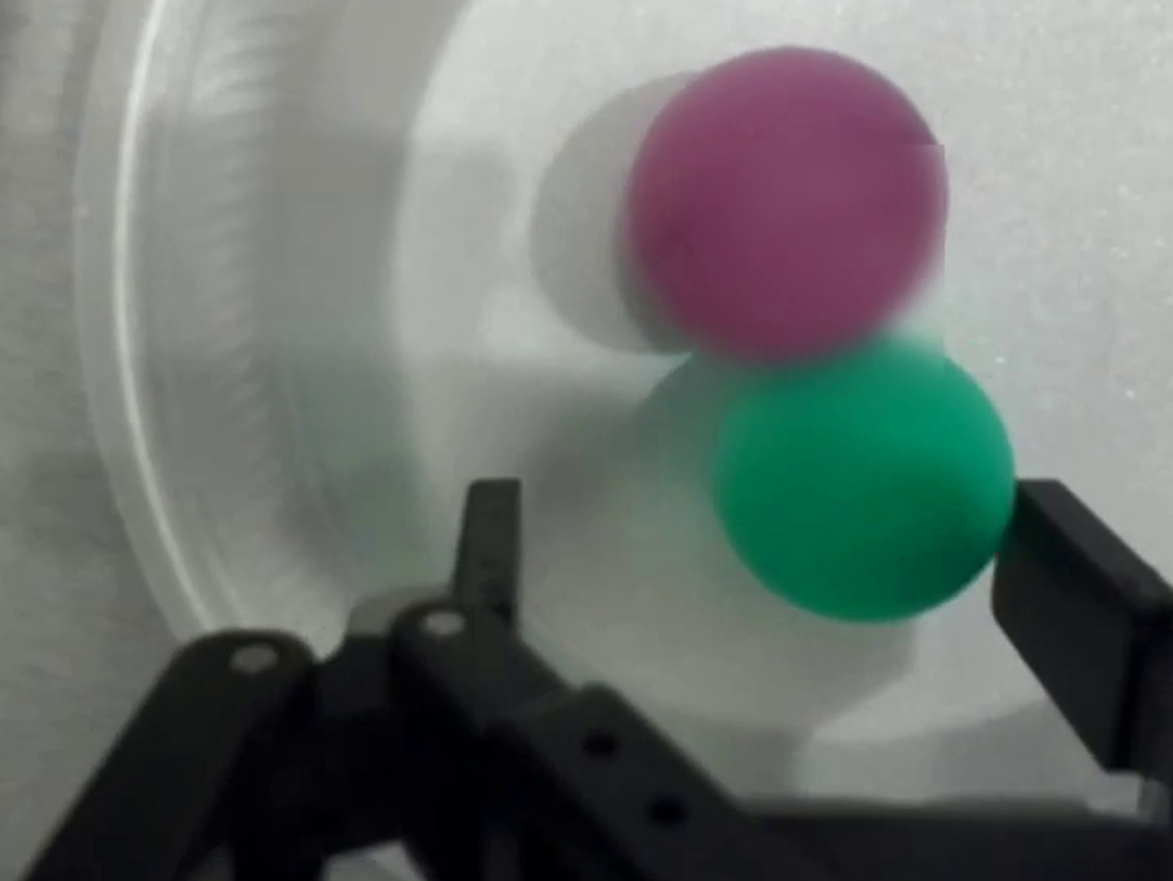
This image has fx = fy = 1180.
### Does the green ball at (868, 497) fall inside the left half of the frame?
no

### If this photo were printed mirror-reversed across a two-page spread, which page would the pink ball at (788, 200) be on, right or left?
left

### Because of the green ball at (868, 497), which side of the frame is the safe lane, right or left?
left

